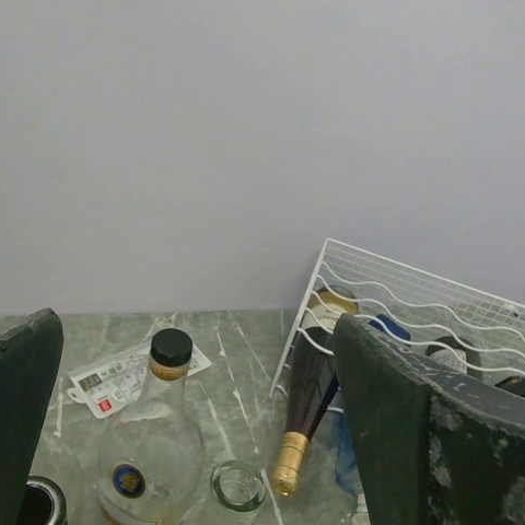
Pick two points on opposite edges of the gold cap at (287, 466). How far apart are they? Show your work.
Real size ≈ 6.4 cm
Opposite edges: (281, 493), (296, 433)
Apparent size = √((296 − 281)² + (493 − 433)²) = 62 px
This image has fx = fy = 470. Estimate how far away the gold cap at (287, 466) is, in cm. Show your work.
Depth = focal length × real size ÷ apparent size = 470 × 6.4 ÷ 62 = 48.5 cm
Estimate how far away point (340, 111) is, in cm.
60.7
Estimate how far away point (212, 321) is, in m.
0.729
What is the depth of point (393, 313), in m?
0.691
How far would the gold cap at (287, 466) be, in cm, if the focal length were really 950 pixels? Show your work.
Depth = focal length × real size ÷ apparent size = 950 × 6.4 ÷ 62 = 98.1 cm
